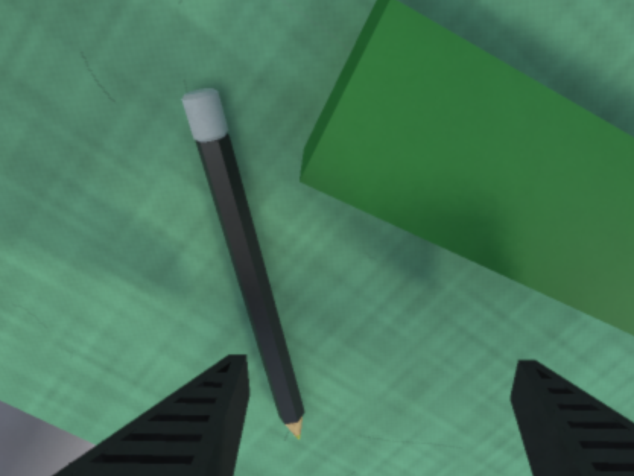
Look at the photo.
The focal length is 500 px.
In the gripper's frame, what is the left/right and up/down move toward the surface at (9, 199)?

Left 4.0 in, up 1.7 in.

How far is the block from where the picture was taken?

About 4.4 in.

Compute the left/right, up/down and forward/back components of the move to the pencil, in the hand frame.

Left 1.5 in, up 1.2 in, forward 0.6 in.

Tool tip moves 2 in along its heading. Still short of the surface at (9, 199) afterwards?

No.

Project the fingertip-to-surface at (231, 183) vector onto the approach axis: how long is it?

About 0.6 in.

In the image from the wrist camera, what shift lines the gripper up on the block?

Right 1.2 in, up 2.2 in.

